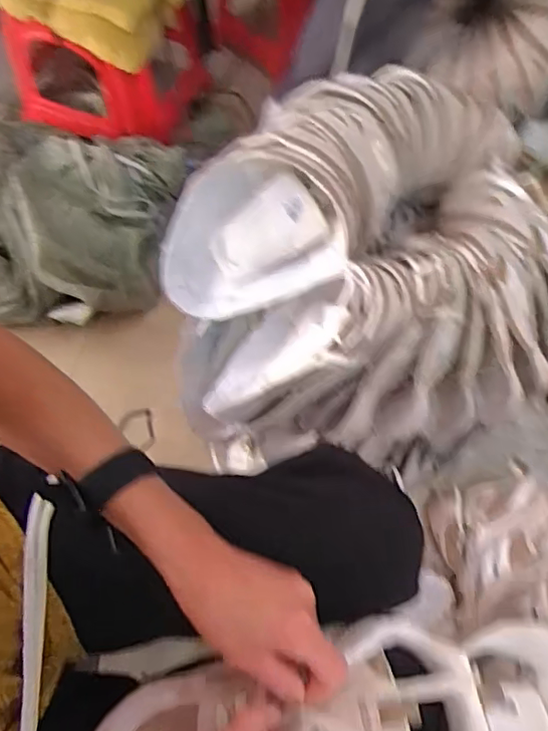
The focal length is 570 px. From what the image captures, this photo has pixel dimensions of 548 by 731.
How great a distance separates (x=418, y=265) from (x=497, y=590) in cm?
38.7

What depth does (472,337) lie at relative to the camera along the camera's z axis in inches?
25.98

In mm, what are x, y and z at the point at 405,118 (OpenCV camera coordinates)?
(151, -281, 669)

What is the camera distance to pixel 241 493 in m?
0.43

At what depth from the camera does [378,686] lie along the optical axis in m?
0.34

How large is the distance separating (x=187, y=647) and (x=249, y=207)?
1.550 feet

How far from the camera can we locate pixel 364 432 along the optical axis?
0.66 metres

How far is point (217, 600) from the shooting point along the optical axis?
0.32m

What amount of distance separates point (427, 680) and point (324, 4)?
2.927 ft

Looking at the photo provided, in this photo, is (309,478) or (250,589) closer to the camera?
(250,589)

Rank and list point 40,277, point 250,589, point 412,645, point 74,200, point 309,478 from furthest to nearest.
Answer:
point 74,200
point 40,277
point 309,478
point 412,645
point 250,589

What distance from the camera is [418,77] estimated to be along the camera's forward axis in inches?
30.83

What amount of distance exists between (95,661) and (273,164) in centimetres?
52.4

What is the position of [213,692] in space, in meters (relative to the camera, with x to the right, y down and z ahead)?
(-0.041, 0.218, 0.368)

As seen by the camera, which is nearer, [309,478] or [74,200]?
[309,478]

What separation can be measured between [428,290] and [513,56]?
0.45 metres

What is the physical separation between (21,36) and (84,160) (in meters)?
0.22

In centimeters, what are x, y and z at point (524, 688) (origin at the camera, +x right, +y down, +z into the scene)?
(27.8, 36.0, 62.1)

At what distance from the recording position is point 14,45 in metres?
0.98

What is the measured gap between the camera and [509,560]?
2.149 ft

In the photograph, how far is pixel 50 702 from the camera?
0.41 meters

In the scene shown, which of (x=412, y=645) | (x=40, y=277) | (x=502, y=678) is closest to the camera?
(x=412, y=645)

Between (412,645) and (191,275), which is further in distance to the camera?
(191,275)
